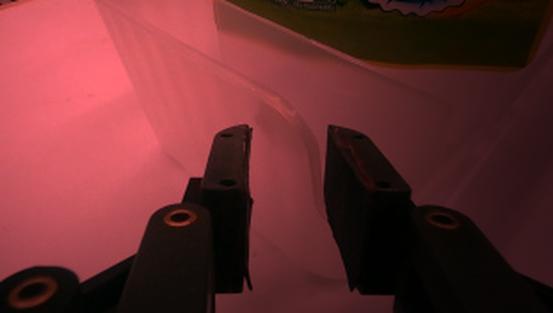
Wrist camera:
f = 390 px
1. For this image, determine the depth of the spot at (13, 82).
0.249 m.
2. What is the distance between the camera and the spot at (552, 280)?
0.157 m.
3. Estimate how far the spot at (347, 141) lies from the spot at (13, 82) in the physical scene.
0.254 m.
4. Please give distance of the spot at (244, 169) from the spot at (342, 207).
0.024 m.
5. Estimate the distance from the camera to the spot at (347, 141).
0.096 m.
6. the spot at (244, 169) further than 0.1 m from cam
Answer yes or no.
No.
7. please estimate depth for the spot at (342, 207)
0.089 m.
